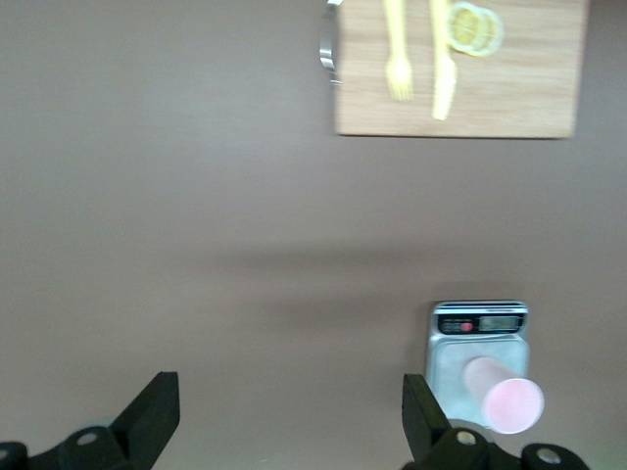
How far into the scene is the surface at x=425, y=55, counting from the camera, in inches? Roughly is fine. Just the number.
20

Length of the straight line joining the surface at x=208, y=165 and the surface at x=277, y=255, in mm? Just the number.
155

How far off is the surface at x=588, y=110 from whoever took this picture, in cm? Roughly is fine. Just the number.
54

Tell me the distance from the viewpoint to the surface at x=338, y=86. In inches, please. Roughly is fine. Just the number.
20

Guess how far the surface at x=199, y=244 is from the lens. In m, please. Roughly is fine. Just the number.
0.53

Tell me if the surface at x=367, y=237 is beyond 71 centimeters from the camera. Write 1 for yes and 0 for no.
0

